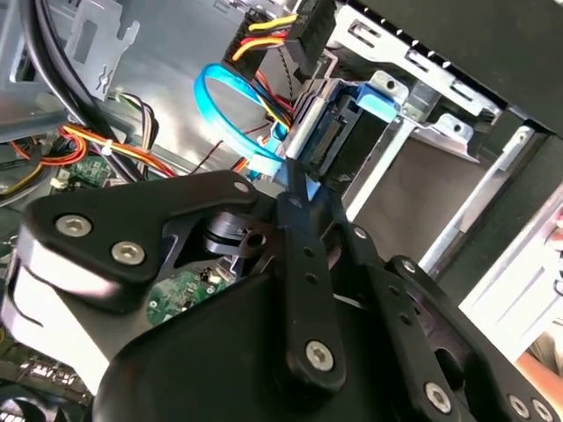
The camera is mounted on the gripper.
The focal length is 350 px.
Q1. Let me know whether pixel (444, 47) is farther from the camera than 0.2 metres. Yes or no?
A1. no

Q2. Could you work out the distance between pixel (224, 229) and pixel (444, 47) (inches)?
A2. approximately 4 inches

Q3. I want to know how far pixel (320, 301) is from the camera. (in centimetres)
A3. approximately 8 centimetres

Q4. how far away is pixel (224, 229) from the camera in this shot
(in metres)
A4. approximately 0.11 metres

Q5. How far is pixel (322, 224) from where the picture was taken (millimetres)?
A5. approximately 133 millimetres

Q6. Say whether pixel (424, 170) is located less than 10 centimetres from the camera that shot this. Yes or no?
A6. no

